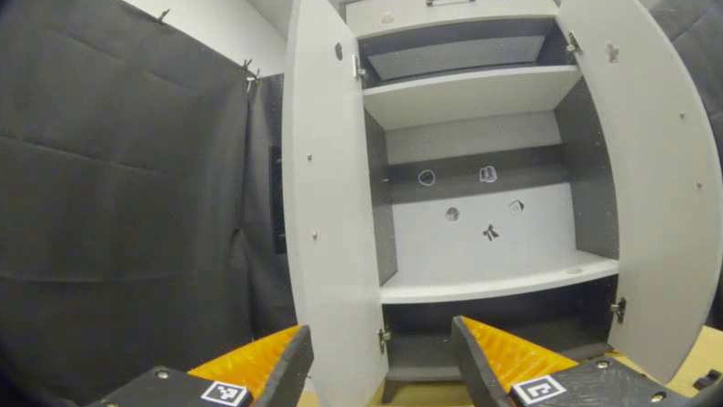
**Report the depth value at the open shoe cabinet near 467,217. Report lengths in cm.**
70.0 centimeters

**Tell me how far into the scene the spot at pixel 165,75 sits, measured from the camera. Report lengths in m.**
0.850 meters

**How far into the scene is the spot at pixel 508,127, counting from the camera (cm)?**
66.6 centimeters

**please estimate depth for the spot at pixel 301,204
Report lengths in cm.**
31.5 centimeters

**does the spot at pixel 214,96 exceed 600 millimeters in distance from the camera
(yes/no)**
Yes

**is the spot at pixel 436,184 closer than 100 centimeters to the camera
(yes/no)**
Yes

